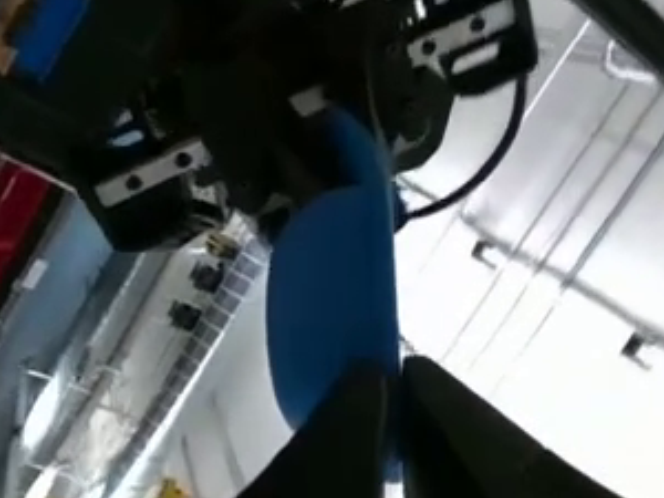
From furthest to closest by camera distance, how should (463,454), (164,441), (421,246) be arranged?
(164,441) → (421,246) → (463,454)

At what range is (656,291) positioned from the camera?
2.476m

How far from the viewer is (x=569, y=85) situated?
3.191 meters

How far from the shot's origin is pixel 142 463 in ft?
14.947

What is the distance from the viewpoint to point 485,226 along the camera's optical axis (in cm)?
323.4

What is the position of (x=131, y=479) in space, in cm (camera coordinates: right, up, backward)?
(-131.1, -150.3, -458.2)

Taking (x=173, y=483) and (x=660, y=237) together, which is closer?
(x=173, y=483)

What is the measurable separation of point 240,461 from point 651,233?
2.469 m

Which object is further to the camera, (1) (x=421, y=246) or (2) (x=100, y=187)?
(1) (x=421, y=246)

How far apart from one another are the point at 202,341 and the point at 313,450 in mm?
4622

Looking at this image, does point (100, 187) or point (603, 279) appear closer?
point (100, 187)

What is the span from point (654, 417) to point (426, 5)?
2.358 metres

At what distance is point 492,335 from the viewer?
2966 mm

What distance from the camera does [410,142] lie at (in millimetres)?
281

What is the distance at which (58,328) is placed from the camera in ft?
15.382

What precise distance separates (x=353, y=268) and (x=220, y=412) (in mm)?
4354

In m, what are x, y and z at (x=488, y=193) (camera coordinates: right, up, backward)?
(0.713, 0.253, -3.322)

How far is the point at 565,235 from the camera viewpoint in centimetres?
287.8

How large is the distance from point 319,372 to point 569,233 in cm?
291.2

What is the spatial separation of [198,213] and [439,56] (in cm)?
11.3

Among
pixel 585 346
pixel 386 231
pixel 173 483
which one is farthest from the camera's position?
pixel 585 346

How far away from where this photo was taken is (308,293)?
114 millimetres

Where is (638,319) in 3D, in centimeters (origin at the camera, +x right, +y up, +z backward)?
(105.2, -24.5, -248.2)
